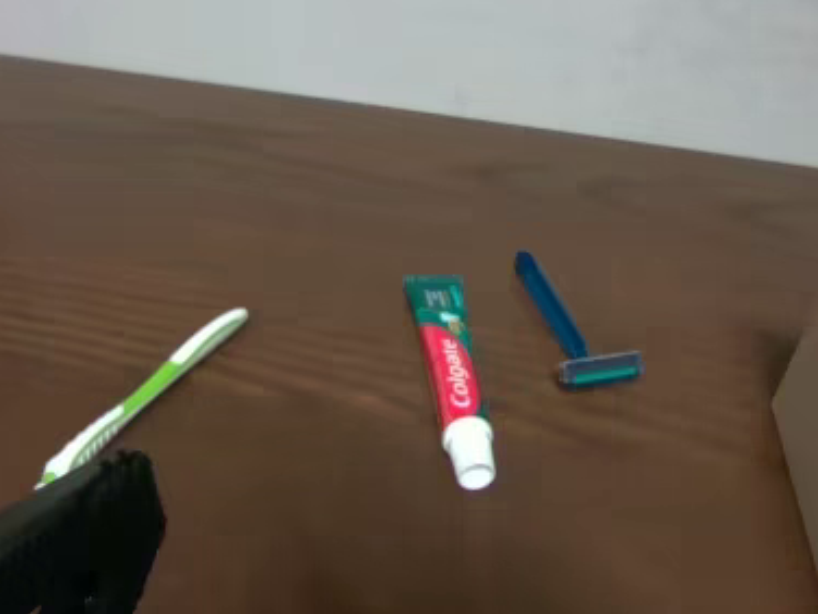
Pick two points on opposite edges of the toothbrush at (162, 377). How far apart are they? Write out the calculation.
Actual size ≈ 11.8 cm
Edges: (36, 489), (242, 308)
Size in pixels = √((242 − 36)² + (489 − 308)²) = 274 px
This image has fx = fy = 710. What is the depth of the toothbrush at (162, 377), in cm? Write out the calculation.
Depth = focal length × actual size / size in pixels = 710 × 11.8 / 274 = 30.6 cm
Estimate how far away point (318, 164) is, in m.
0.525
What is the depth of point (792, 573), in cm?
27.7
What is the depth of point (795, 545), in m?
0.288
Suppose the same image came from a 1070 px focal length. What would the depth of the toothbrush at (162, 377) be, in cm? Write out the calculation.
Depth = focal length × actual size / size in pixels = 1070 × 11.8 / 274 = 46.1 cm
